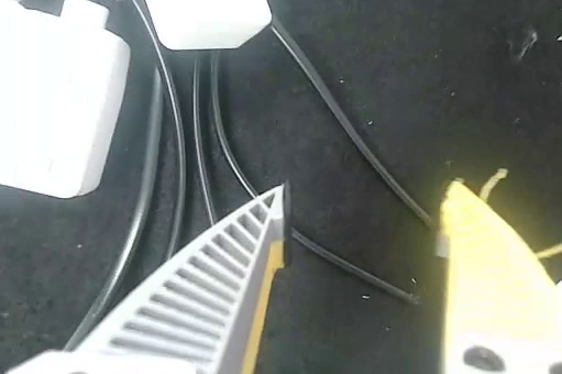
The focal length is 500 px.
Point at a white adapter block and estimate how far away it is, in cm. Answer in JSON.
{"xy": [64, 65], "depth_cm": 14.4}
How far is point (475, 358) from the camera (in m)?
0.076
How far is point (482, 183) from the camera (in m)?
0.179
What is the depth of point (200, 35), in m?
0.148
